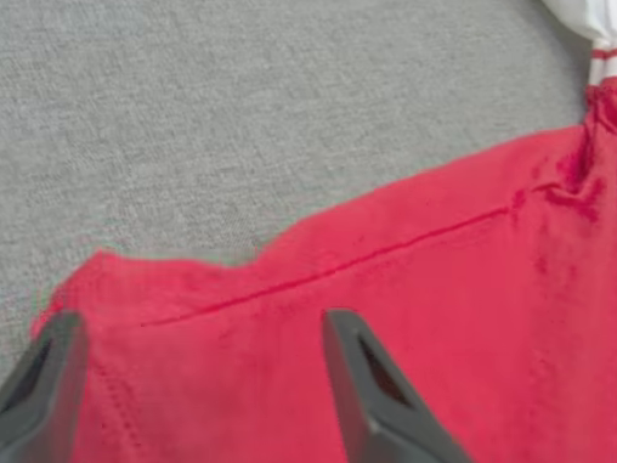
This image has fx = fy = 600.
the depth at the spot at pixel (417, 23), in mm?
~281 mm
What's the range from the camera to the spot at pixel (437, 148), in mm?
~238 mm
So how far is the spot at pixel (417, 23) from the spot at pixel (354, 18), in mm?
~34 mm
What's the range from the camera to the spot at pixel (220, 34), in mm?
~226 mm
Could you check which is nearer to the camera, the spot at pixel (354, 18) or the spot at pixel (488, 310)?
The spot at pixel (488, 310)
What's the z-distance of the spot at pixel (414, 38) from the camera, in mm?
~273 mm
